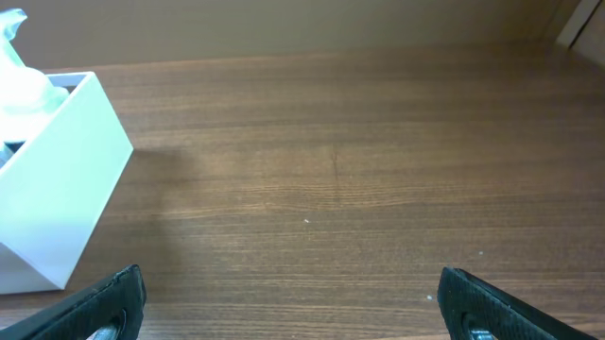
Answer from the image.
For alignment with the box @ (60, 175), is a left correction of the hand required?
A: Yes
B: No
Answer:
A
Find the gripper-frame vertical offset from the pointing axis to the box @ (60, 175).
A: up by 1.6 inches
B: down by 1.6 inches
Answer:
B
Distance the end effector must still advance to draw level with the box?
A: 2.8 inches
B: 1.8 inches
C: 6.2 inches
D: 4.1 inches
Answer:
C
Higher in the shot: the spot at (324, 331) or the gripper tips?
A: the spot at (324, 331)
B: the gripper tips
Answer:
B
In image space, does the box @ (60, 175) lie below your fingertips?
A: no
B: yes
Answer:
A
